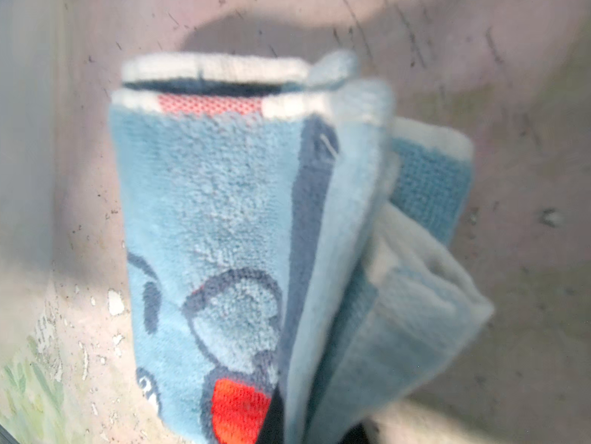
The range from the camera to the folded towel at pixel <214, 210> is 8.9 cm.
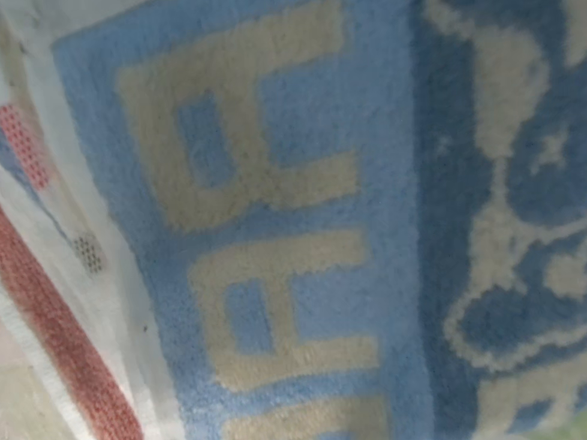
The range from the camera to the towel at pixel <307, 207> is 10.3 cm.
